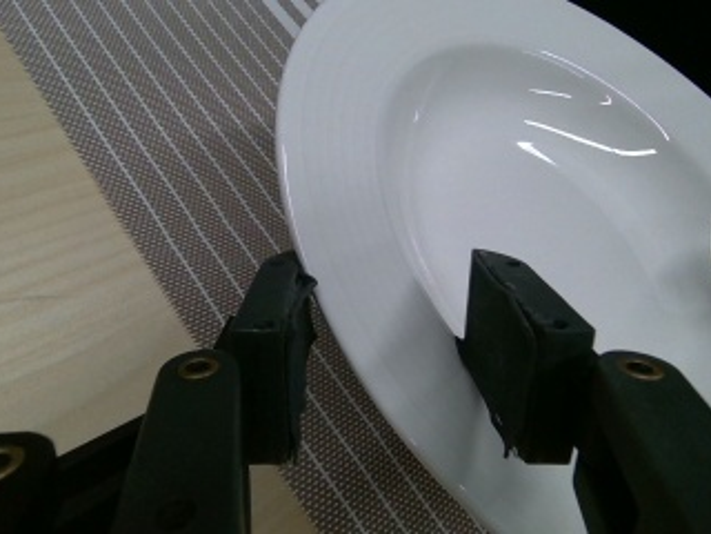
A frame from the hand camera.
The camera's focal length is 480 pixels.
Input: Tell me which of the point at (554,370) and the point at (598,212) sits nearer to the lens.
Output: The point at (554,370)
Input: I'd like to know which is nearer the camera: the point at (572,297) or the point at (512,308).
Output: The point at (512,308)
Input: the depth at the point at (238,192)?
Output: 0.221 meters
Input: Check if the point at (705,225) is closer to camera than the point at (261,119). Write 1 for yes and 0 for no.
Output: 1
